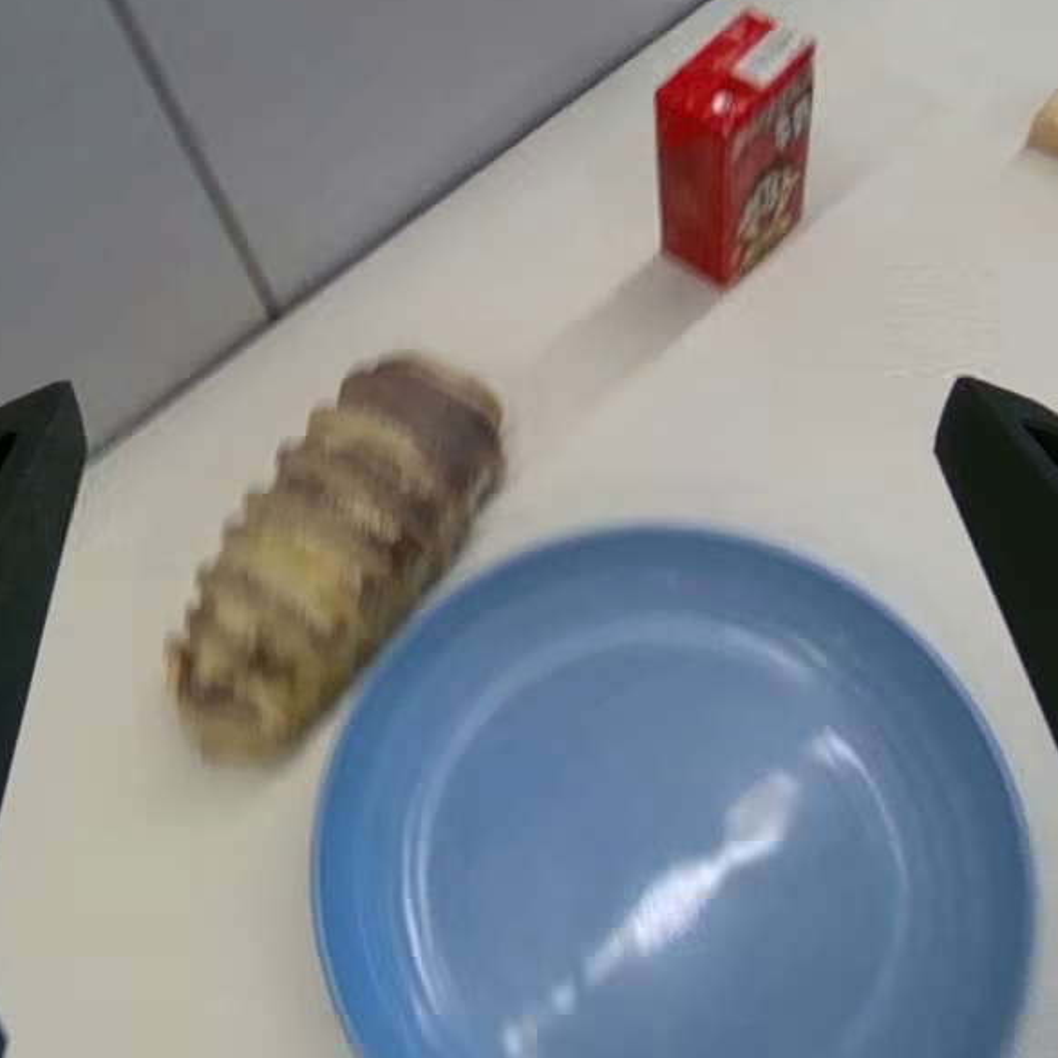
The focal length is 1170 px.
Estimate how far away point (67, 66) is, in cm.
36.4
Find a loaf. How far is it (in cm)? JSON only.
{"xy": [344, 538], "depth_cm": 38.6}
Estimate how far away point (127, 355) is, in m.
0.457
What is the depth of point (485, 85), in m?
0.491
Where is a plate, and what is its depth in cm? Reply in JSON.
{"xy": [675, 863], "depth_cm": 34.4}
